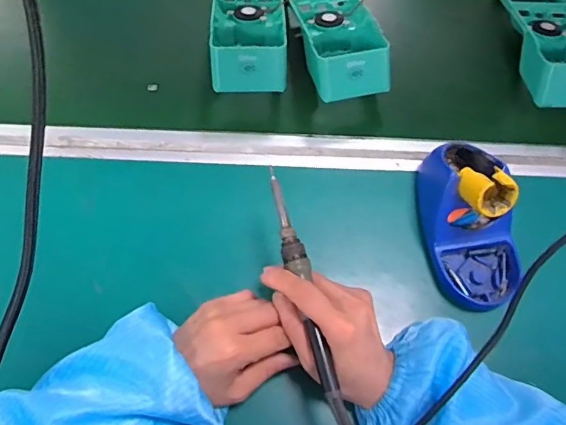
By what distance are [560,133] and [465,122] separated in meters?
0.104

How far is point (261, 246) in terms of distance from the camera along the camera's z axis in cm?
46.5

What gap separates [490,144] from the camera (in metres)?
0.535

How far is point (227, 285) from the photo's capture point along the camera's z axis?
462 millimetres

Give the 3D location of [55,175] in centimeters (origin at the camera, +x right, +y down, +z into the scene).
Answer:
(-23.0, -3.8, 48.2)

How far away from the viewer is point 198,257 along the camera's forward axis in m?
0.480

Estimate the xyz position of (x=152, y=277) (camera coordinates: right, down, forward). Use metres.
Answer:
(-0.130, 0.065, 0.478)

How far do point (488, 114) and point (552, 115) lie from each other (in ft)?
0.226

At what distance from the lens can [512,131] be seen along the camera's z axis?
550mm

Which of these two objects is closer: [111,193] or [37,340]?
[37,340]

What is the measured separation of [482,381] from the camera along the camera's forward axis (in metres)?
0.387

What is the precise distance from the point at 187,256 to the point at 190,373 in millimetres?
153

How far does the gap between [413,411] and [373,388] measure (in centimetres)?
3.4

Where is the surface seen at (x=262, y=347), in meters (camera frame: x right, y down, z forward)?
(-0.015, 0.103, 0.366)

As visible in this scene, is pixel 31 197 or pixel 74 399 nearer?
pixel 31 197

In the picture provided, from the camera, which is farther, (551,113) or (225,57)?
(551,113)

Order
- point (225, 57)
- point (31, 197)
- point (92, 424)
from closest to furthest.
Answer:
point (31, 197), point (92, 424), point (225, 57)

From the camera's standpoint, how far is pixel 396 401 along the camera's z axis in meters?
0.359

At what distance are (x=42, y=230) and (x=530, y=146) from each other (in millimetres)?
528

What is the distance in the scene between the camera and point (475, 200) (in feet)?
1.317

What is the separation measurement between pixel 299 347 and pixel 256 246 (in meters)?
0.129

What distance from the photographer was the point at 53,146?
0.494 metres

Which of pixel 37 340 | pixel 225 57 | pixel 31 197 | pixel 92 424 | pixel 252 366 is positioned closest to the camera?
pixel 31 197
